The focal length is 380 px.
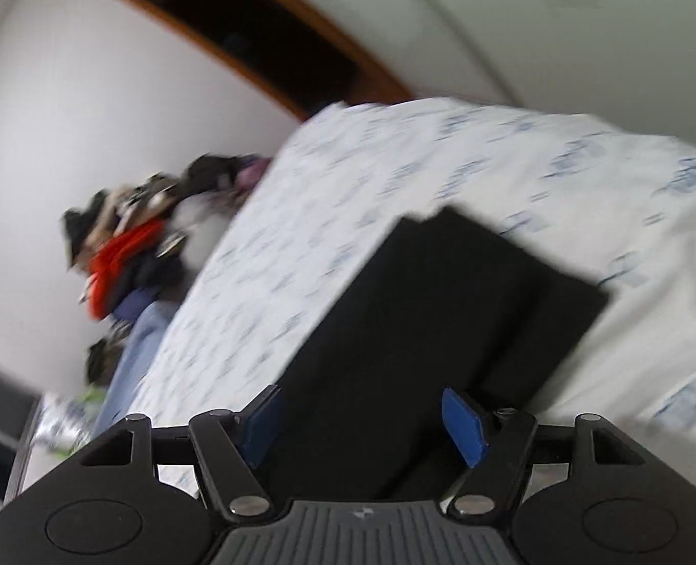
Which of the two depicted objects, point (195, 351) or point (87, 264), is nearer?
point (195, 351)

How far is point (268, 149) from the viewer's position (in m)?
2.39

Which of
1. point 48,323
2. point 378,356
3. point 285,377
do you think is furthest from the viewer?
point 48,323

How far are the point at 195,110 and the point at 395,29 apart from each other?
1.72 metres

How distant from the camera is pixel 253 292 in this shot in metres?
0.42

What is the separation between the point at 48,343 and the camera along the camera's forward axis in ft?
8.39

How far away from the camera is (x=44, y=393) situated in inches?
82.51

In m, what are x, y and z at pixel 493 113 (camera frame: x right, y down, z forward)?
(0.097, -0.117, 0.230)

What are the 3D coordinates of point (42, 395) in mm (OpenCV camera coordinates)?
(-2451, 842, 2223)

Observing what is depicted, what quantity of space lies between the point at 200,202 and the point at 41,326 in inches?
78.13

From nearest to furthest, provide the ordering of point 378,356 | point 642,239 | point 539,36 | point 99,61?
point 642,239, point 378,356, point 539,36, point 99,61

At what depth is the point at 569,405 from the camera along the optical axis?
11.8 centimetres

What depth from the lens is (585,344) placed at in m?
0.12

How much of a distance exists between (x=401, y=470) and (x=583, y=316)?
3.87 inches

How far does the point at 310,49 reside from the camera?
305.7 centimetres

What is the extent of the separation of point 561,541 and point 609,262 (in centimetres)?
12.2

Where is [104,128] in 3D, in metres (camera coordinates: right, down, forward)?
(-1.600, -1.031, 1.999)

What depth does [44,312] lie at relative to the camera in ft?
7.97

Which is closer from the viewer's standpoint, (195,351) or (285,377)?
(285,377)

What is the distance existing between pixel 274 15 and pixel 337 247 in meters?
3.55

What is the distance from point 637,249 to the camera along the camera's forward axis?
11.8cm

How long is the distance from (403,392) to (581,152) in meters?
0.15

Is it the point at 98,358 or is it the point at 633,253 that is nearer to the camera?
the point at 633,253
